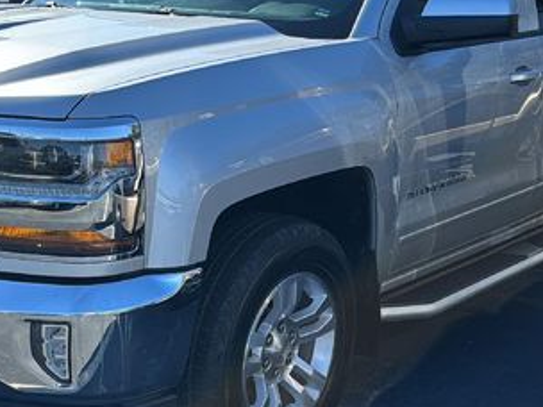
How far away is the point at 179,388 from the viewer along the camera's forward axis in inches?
129

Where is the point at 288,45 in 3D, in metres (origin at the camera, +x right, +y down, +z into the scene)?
(0.06, -0.55, 3.81)

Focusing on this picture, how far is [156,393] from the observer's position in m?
3.15

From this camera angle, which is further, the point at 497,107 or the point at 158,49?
the point at 497,107

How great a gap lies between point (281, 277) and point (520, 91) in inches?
72.0

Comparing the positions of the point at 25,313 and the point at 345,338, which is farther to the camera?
the point at 345,338

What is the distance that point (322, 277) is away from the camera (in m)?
3.81

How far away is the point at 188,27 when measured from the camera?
390 centimetres

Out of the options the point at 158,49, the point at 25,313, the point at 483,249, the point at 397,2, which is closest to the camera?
the point at 25,313

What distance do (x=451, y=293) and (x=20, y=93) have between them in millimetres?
2257

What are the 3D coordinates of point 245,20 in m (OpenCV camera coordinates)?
(-0.10, -0.69, 4.14)

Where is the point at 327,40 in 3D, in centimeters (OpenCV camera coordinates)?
(20, -59, 399)

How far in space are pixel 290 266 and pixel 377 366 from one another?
4.85 ft

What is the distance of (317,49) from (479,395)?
5.70 feet

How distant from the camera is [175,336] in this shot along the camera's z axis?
314cm

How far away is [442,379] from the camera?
4814mm

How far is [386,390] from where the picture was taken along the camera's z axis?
4.66 m

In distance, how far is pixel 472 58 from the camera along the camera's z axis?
4531 mm

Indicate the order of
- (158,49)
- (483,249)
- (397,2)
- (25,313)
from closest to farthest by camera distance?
(25,313)
(158,49)
(397,2)
(483,249)

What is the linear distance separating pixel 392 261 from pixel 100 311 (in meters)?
1.58

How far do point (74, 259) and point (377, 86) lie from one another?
147cm

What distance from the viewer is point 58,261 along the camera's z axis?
118 inches
